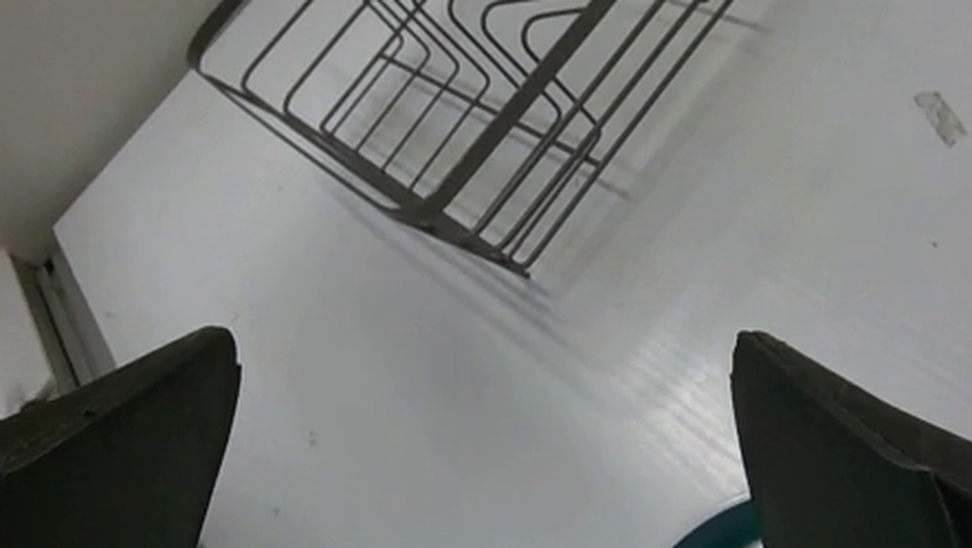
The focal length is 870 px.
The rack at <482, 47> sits 394 mm from the gripper's fingertips.
